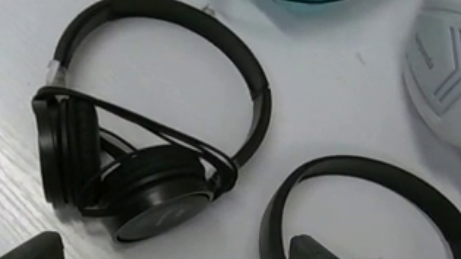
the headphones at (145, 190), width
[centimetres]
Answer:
13.3 cm
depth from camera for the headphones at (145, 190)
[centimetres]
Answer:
31.9 cm
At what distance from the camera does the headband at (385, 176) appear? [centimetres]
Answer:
39.9 cm
